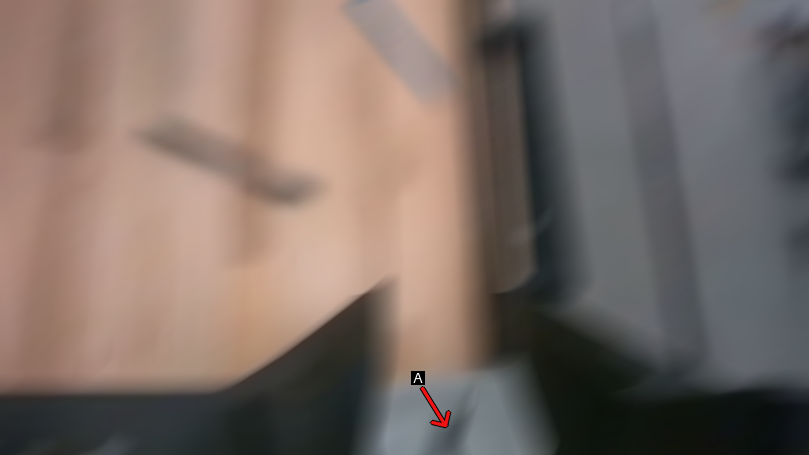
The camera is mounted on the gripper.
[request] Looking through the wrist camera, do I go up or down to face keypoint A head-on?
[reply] down
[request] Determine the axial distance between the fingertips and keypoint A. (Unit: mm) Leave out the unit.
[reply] 176
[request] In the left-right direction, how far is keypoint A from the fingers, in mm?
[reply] right: 24
